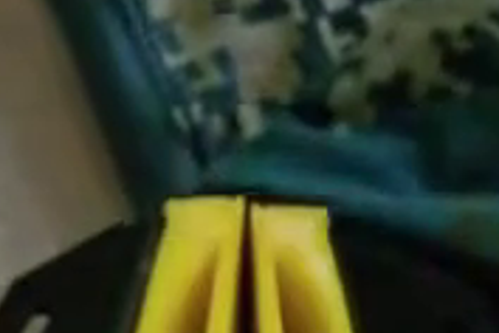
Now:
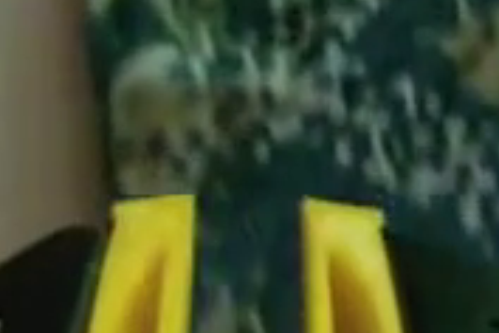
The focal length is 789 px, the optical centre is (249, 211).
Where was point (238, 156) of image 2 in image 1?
out of view
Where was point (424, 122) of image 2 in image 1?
out of view
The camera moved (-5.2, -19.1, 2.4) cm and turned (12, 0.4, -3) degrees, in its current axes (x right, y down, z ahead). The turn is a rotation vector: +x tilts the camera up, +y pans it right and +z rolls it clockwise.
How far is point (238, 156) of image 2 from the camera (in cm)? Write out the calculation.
Same point in image 1: out of view, so can't triangulate
Estimated depth ≈ 26.7 cm
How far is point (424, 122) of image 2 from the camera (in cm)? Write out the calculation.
Same point in image 1: out of view, so can't triangulate
Estimated depth ≈ 28.3 cm
